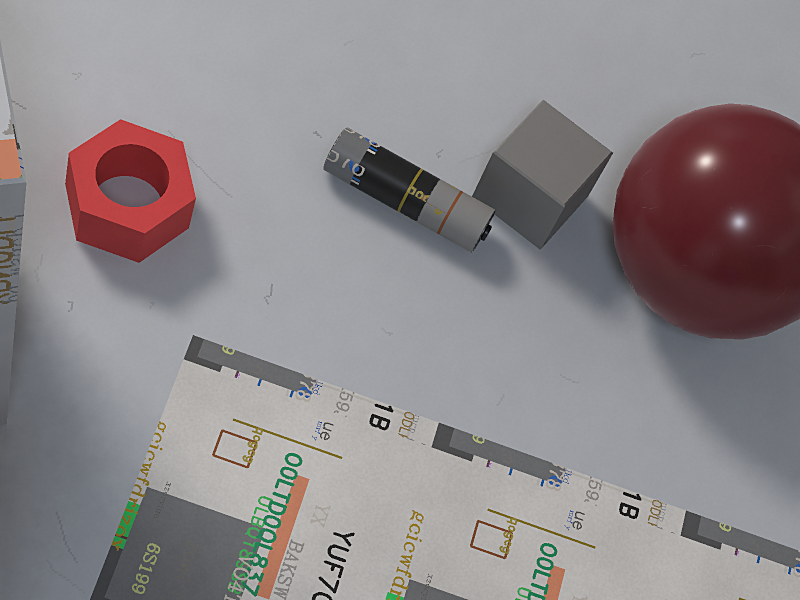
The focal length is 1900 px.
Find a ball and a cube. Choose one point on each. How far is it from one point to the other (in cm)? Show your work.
Ball: pixel (715, 222), depth: about 50.8 cm
Cube: pixel (541, 174), depth: about 54.3 cm
Offset across the image: about 4.6 cm
Depth offset = 54.3 - 50.8 = 3.5 cm
Total distance = sqrt(offset across the image^2 + depth offset^2) = sqrt(4.6^2 + 3.5^2) = 5.8 cm
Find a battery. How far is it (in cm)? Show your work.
Location: (409, 189)
Edge pixels: (333, 147), (487, 233)
Apparent size = sqrt((487 - 333)^2 + (233 - 147)^2) = 176 px
Physical size: about 5.1 cm
Depth = focal length * physical size / apparent size = 1900 * 5.1 / 176 = 55.1 cm
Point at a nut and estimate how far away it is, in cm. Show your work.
Location: (140, 162)
Edge pixels: (67, 169), (191, 212)
Apparent size = sqrt((191 - 67)^2 + (212 - 169)^2) = 131 px
Physical size: about 3.6 cm
Depth = focal length * physical size / apparent size = 1900 * 3.6 / 131 = 52.2 cm
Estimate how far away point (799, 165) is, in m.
0.513
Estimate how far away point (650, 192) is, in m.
0.520
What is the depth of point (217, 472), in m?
0.507
